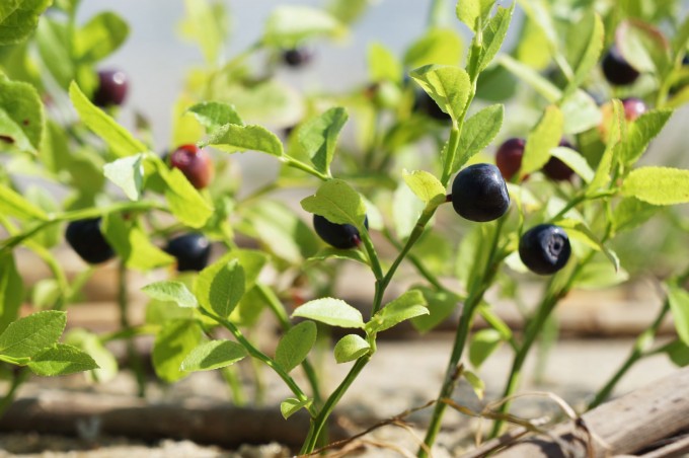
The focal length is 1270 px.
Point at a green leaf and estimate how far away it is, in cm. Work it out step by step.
Position in the image: (584, 48)
Edge pixels: (572, 91), (593, 11)
Apparent size = √((593 - 572)² + (91 - 11)²) = 83 px
Real size ≈ 1.3 cm
Distance = focal length × real size / apparent size = 1270 × 1.3 / 83 = 19.9 cm
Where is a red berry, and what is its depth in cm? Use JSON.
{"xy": [194, 164], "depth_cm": 19.9}
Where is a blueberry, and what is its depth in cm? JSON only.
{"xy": [480, 193], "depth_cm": 16.0}
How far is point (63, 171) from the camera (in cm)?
22.9
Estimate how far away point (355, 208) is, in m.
0.166
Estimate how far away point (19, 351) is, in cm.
16.6
